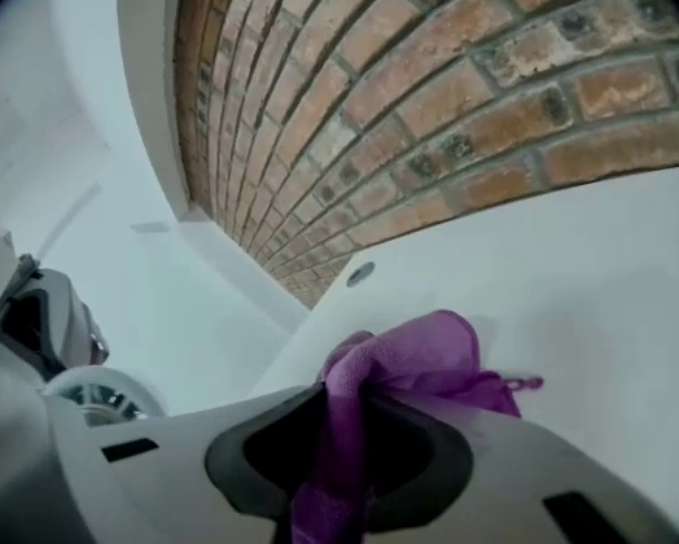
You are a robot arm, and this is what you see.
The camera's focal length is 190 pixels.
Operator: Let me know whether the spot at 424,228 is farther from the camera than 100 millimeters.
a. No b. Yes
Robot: b. Yes
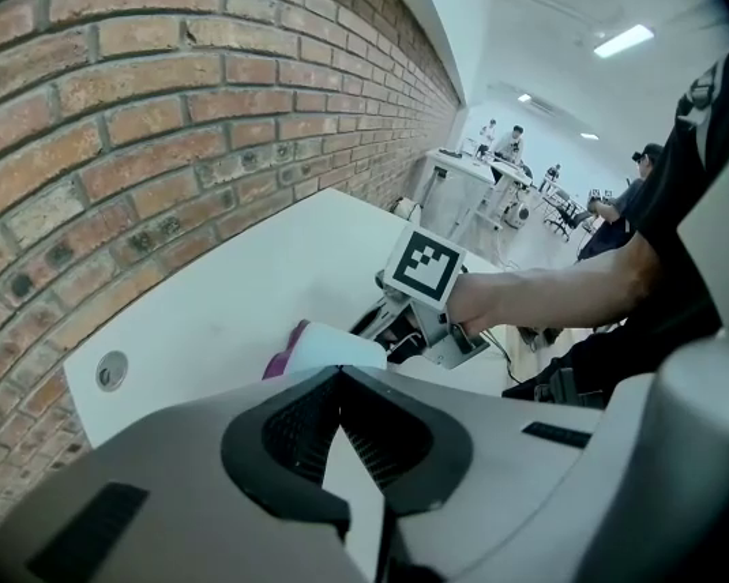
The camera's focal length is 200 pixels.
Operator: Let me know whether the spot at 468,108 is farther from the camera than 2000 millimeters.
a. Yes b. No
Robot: a. Yes
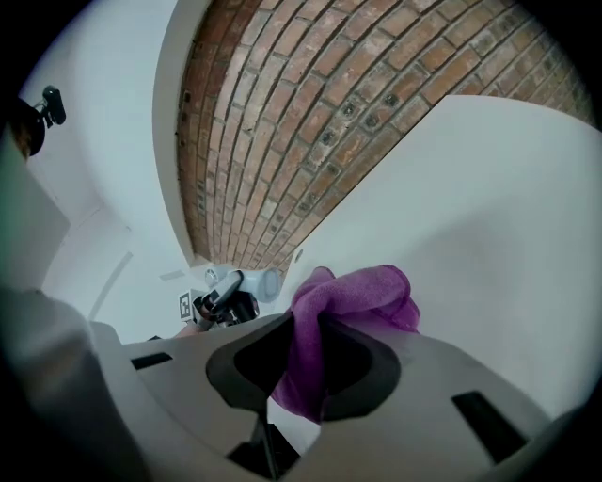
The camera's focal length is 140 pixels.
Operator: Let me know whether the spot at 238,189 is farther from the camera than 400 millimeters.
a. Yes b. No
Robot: a. Yes
